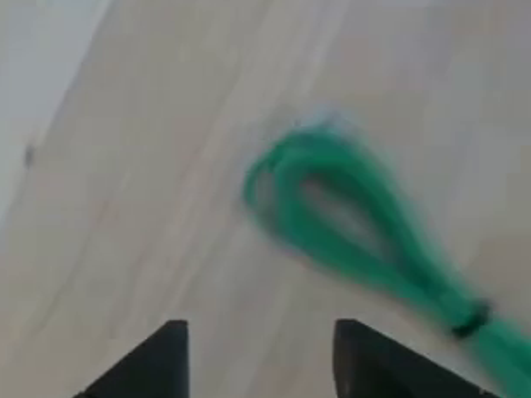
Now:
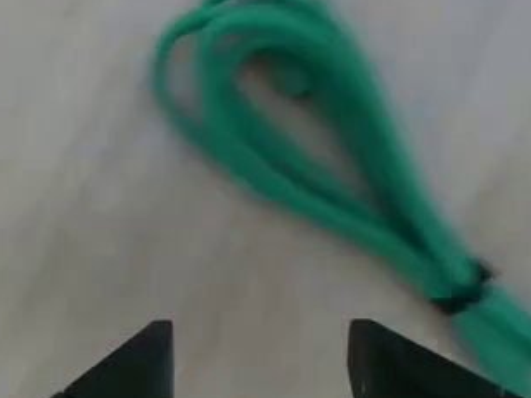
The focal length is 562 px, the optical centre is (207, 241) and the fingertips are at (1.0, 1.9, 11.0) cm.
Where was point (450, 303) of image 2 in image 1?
[461, 330]
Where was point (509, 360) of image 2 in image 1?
[514, 376]
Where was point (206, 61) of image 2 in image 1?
[280, 180]
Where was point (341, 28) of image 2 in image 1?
[363, 154]
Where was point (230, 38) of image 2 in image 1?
[293, 165]
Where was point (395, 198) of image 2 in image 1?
[411, 258]
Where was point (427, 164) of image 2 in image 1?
[434, 235]
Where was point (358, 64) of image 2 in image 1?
[376, 175]
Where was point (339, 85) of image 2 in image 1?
[364, 187]
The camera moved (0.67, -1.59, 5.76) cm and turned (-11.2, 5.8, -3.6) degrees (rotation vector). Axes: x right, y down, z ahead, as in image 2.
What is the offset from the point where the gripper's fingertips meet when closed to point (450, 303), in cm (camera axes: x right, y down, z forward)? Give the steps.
In image 1: (461, 330)
Lens distortion: small
Without the rotation = (461, 330) rotated by (11.2, -5.8, 3.6) degrees = (390, 231)
Disparity in y = 231 - 303 = -72 px
Pixels from centre = 231 - 241 = -10 px
Depth = (focal length * move down - pixels from centre * move ahead) / disparity = (562 * (-1.59) - (-10) * 5.76) / (-72) = (-893.58 - (-57.6)) / (-72) = -835.98 / (-72) = 11.6 cm
Right of the camera = (x - centre x) * depth / focal length = (450 - 207) * 11.6 / 562 = 5.0 cm
Down from the camera = (y - centre y) * depth / focal length = (303 - 241) * 11.6 / 562 = 1.3 cm
Offset = (right, down, depth) - fingertips = (5.0, 1.3, 11.6) - (1.0, 1.9, 11.0) = (4.0, -0.6, 0.6) cm
Would the fingertips close on that exact spot? maybe
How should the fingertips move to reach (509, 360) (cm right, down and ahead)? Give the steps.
In image 1: (514, 376)
Lens distortion: small
Without the rotation = (514, 376) rotated by (11.2, -5.8, 3.6) degrees = (431, 276)
Disparity in y = 276 - 360 = -84 px
Pixels from centre = 276 - 241 = 35 px
Depth = (focal length * move down - pixels from centre * move ahead) / disparity = (562 * (-1.59) - 35 * 5.76) / (-84) = (-893.58 - 201.6) / (-84) = -1095.18 / (-84) = 13.0 cm
Right of the camera = (x - centre x) * depth / focal length = (509 - 207) * 13.0 / 562 = 7.0 cm
Down from the camera = (y - centre y) * depth / focal length = (360 - 241) * 13.0 / 562 = 2.8 cm
Offset = (right, down, depth) - fingertips = (7.0, 2.8, 13.0) - (1.0, 1.9, 11.0) = (6.0, 0.9, 2.0) cm
Would the fingertips close on that exact spot? no
